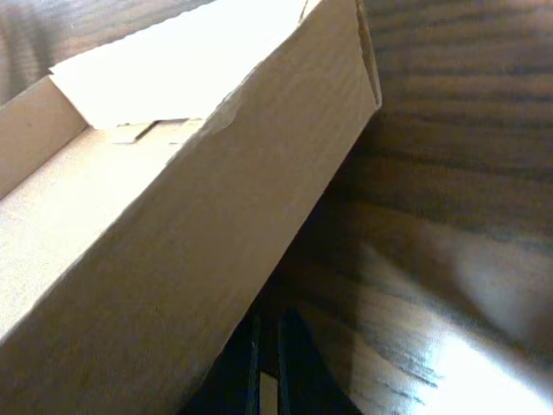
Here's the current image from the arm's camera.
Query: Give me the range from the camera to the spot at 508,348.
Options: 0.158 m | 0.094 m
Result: 0.094 m
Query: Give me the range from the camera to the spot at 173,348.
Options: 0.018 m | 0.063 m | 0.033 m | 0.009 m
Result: 0.063 m
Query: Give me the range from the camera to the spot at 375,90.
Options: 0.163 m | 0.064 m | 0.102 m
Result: 0.102 m
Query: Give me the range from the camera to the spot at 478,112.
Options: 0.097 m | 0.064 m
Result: 0.097 m
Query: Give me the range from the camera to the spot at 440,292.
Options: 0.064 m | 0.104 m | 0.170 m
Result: 0.104 m
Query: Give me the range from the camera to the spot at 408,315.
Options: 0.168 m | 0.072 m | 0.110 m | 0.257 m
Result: 0.110 m
